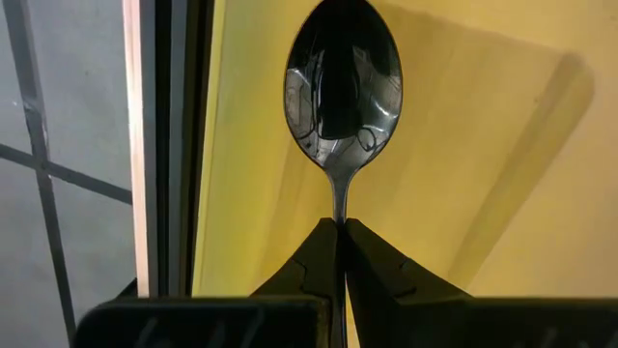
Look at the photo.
depth at pixel 438,134: 13cm.
estimated depth of pixel 96,146: 123cm.
measured distance pixel 201,246 to pixel 350,268: 12cm.
more distant: pixel 519,247 or pixel 248,286: Pixel 248,286.
pixel 201,246 minus pixel 350,268 depth: 9cm.
